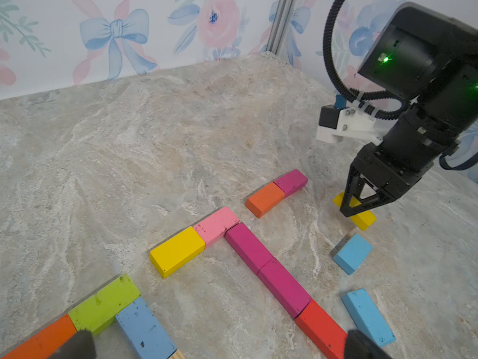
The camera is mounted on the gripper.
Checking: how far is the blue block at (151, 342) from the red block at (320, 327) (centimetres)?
17.4 centimetres
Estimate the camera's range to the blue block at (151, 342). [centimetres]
24.2 centimetres
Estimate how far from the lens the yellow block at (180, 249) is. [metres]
0.308 metres
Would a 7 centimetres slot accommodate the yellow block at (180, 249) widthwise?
yes
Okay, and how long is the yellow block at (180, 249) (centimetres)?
6.2 centimetres
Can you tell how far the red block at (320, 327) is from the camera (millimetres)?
279 millimetres
